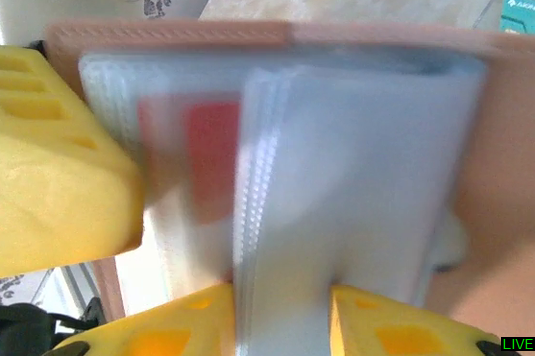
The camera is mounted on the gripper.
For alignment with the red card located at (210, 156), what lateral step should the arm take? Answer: left: 0.6 inches
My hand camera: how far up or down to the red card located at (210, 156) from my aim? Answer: up: 1.5 inches
